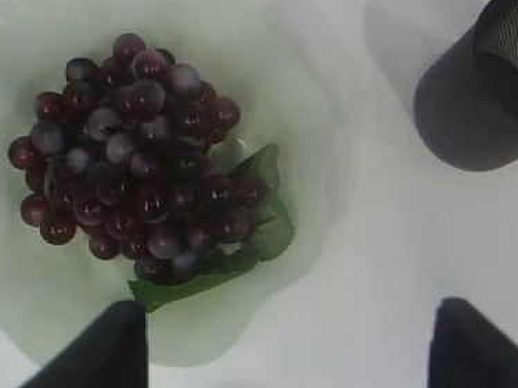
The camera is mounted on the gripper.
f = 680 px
the grape at pixel <25, 155> L/R of the fingertips ... left
end effector advance needed to reach the grape at pixel <25, 155> ... 24.3 centimetres
